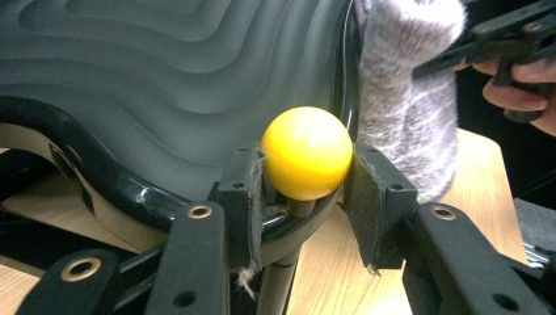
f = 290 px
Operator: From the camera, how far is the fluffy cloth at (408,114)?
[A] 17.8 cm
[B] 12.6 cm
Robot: [A]
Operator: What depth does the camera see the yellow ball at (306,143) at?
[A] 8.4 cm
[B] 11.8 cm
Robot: [A]
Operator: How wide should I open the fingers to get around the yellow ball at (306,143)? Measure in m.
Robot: 0.027 m
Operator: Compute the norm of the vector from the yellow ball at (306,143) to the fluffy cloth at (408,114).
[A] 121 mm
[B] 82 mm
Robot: [A]
